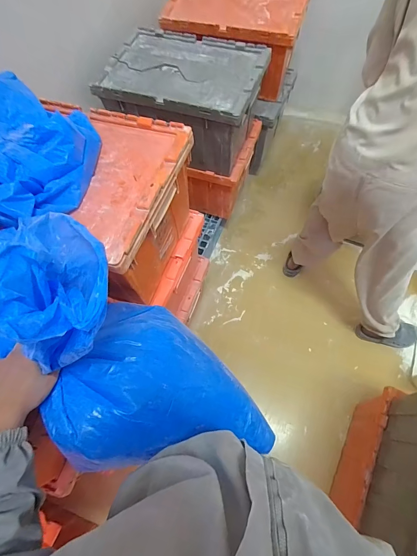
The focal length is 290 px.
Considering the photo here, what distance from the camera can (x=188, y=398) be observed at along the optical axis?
50.6 centimetres

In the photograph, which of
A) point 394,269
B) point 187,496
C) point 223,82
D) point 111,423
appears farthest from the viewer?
point 223,82

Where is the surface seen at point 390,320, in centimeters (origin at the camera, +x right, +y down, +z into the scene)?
(77.5, 18.2, 124.7)

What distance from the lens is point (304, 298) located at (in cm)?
154.8

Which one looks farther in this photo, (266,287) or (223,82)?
(266,287)

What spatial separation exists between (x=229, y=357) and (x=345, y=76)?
6.639 ft

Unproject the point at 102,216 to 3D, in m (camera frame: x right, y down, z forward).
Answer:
(-0.235, -0.136, 0.657)

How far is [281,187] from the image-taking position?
1.898 metres

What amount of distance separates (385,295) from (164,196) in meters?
0.897

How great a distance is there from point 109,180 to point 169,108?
61.0cm

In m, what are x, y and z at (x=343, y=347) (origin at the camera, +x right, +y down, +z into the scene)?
(0.656, 0.340, 1.420)

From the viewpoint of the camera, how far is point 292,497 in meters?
0.299

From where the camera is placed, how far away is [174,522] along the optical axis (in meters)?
0.237

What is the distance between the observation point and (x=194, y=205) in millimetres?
1611

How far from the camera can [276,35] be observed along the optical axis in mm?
1257

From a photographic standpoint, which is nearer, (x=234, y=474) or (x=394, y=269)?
(x=234, y=474)

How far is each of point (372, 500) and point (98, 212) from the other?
114.2cm

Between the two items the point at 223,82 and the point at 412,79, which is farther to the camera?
the point at 223,82

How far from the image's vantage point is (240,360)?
148.3 centimetres

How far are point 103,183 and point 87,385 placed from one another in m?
0.455

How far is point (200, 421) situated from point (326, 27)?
2453mm

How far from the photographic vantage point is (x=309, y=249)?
143.2 cm

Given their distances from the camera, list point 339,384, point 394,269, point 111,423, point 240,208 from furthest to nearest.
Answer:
point 240,208 > point 339,384 > point 394,269 > point 111,423
